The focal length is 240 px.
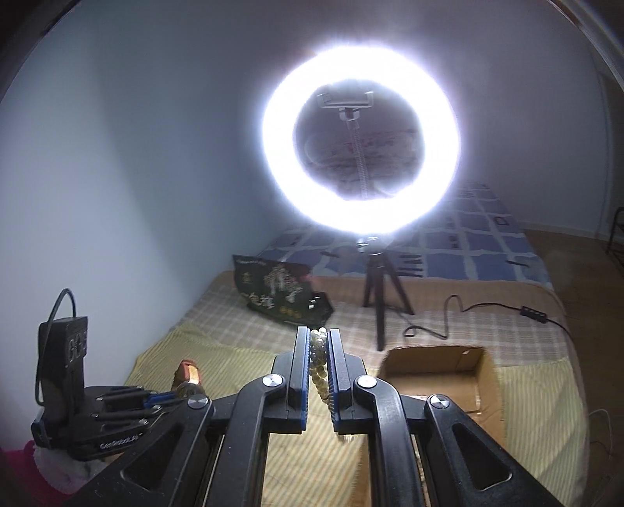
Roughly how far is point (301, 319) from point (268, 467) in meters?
0.294

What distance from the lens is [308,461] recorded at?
0.861ft

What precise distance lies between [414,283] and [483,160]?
47.89 inches

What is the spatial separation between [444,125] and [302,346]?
0.290 m

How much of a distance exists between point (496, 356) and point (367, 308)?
0.294 meters

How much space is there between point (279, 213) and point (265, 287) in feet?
1.994

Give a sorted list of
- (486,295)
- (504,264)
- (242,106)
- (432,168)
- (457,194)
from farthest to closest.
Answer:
(457,194)
(242,106)
(504,264)
(486,295)
(432,168)

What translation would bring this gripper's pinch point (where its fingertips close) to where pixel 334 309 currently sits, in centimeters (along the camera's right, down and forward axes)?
(4.5, 4.8, 39.9)

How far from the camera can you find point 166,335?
1.785 feet

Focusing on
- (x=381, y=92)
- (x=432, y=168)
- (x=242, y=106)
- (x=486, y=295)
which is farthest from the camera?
(x=242, y=106)

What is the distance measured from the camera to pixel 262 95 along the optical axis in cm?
84.4

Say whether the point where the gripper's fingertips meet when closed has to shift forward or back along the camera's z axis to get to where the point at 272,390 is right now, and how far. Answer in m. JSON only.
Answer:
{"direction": "back", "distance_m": 0.058}

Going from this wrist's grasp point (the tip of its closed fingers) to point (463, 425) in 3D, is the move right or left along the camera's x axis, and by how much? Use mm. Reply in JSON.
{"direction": "right", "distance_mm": 41}

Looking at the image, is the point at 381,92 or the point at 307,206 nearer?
the point at 381,92

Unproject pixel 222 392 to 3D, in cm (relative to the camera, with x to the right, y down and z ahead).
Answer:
(-17.4, 23.1, 39.5)

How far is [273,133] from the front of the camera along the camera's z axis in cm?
29.3

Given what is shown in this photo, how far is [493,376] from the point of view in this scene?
0.777ft

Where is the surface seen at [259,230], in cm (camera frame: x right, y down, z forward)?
(-21.4, -16.3, 94.2)

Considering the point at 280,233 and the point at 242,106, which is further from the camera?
the point at 280,233

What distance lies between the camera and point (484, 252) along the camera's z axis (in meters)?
0.594

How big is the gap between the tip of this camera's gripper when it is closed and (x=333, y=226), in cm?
25.3

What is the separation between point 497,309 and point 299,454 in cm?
46.4

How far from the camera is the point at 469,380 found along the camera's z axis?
0.293 meters

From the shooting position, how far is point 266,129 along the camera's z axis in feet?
0.950

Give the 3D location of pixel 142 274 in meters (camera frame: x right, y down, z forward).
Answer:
(-0.450, 0.008, 0.519)

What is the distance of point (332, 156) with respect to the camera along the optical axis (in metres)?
0.316

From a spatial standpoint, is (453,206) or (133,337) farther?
(453,206)
